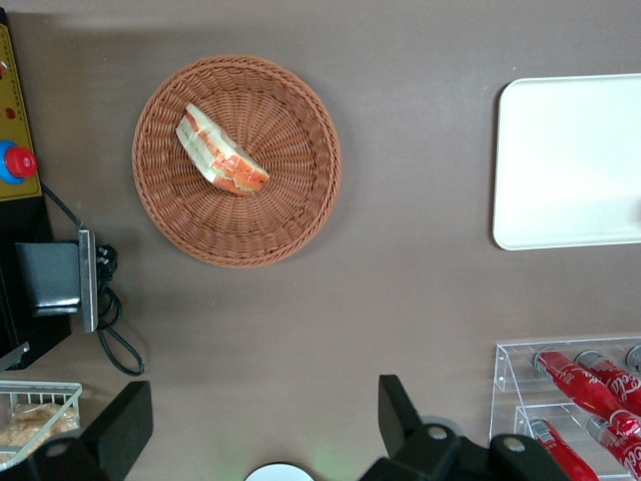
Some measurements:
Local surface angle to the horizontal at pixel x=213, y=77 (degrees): 54
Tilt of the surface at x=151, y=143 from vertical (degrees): 31
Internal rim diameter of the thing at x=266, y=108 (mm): 274
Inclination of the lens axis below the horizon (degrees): 78
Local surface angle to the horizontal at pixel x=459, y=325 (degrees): 0
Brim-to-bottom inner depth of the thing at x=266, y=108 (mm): 48
